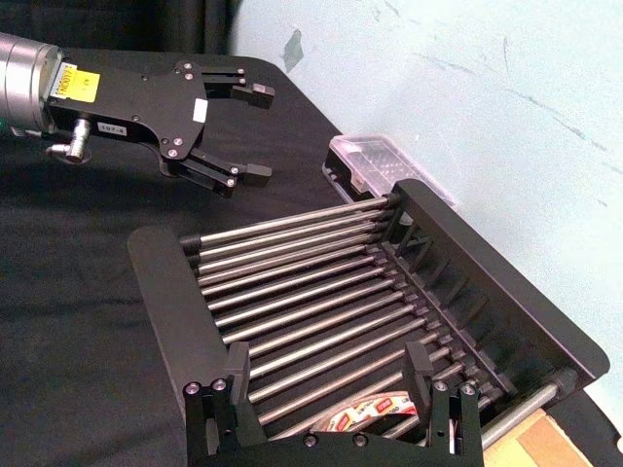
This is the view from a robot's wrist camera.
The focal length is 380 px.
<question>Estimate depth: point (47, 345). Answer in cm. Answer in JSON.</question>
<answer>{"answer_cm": 26.9}</answer>
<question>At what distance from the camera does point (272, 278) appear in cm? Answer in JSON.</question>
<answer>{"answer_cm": 35.2}</answer>
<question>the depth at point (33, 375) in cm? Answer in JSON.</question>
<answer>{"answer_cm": 25.3}</answer>
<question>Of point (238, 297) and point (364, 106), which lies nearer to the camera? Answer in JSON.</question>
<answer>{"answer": "point (238, 297)"}</answer>
